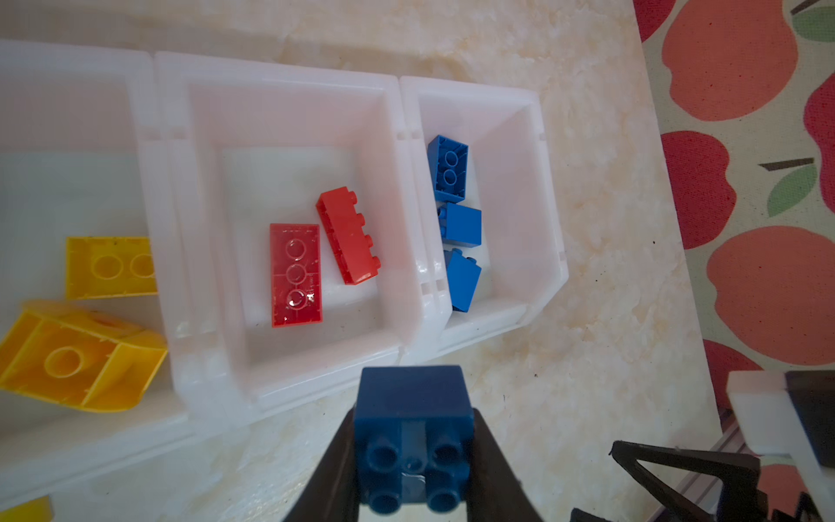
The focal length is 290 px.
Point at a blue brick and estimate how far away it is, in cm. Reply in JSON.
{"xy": [413, 412], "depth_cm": 7.6}
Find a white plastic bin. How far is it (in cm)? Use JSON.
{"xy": [491, 118], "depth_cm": 23.9}
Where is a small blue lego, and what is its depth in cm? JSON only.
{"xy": [448, 153], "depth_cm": 25.8}
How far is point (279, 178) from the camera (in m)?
0.219
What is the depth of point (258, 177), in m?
0.213
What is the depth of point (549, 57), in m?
0.357
